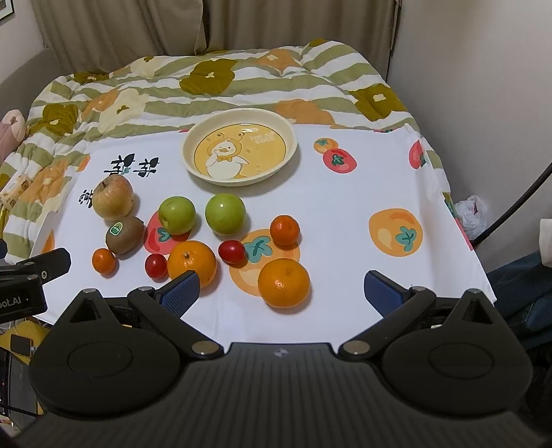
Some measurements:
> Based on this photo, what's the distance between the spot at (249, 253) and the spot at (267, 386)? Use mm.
~291mm
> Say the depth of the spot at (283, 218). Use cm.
~32.7cm
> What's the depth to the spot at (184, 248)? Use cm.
~28.5cm
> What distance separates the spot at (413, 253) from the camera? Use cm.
~32.8cm
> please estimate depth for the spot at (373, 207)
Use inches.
~14.7in
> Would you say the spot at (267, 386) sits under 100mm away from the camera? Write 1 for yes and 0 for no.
1
